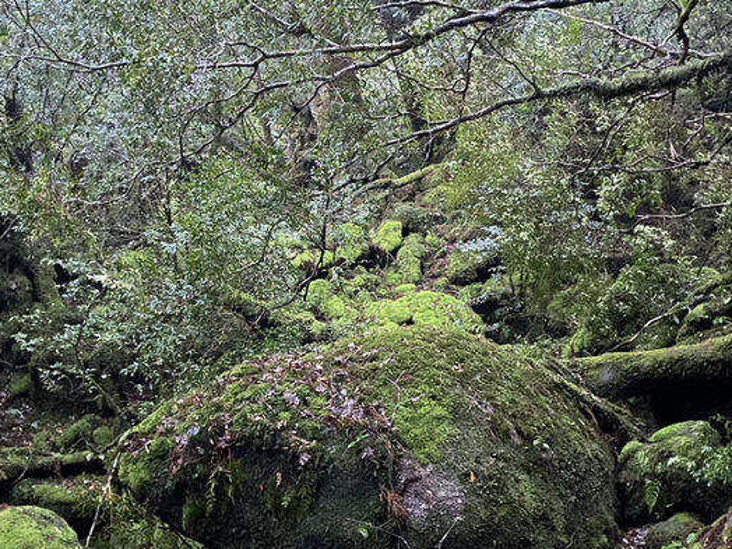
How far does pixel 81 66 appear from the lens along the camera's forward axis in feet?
20.9

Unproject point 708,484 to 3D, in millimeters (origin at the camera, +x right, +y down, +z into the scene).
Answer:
(2583, 1581, 5098)

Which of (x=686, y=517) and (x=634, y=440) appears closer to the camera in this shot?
(x=686, y=517)

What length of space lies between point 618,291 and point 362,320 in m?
4.25

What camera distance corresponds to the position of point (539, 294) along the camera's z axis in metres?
10.5

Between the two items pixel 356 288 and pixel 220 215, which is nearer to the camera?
pixel 220 215

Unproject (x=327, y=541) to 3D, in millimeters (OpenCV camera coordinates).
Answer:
(-295, 2037, 5032)

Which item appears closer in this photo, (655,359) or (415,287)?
(655,359)

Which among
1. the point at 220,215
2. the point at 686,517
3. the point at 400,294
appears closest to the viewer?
the point at 686,517

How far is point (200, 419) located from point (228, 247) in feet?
9.12

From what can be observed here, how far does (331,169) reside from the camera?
22.6 feet

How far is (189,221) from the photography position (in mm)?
7586

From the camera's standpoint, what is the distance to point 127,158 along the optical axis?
28.6 feet

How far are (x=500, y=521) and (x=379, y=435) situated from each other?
1.11m

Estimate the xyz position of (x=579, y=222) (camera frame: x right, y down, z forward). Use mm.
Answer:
(3035, -737, 9578)

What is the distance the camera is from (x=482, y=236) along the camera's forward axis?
12678mm

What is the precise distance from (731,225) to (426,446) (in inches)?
279

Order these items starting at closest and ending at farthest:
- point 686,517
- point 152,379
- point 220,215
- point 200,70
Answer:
point 686,517, point 200,70, point 220,215, point 152,379

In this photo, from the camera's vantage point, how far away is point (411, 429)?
5.35 meters

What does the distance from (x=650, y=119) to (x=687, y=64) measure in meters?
6.30

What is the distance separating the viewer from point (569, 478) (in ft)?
18.5

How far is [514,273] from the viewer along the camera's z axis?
37.0ft

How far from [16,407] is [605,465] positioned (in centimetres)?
907
